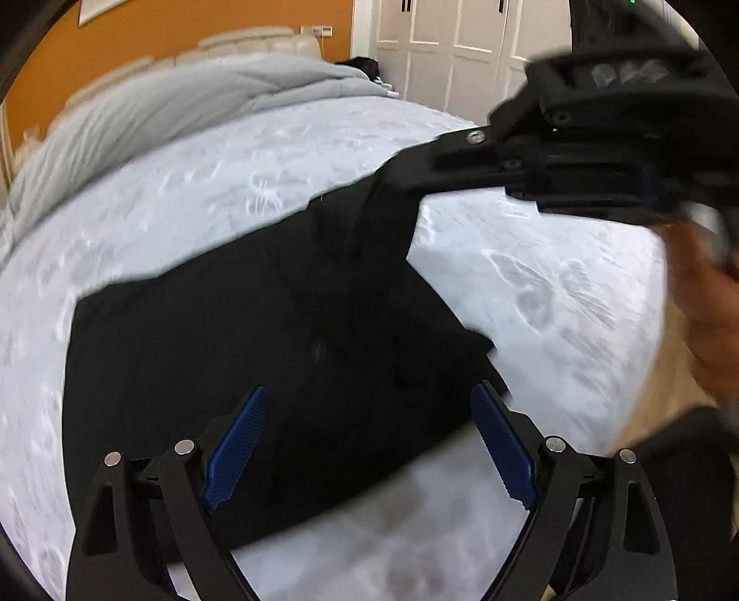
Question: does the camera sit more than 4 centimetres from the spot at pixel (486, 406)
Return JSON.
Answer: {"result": true}

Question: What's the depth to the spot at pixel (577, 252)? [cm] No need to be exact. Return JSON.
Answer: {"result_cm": 30}

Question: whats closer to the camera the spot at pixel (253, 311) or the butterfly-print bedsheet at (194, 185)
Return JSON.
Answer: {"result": "spot at pixel (253, 311)"}

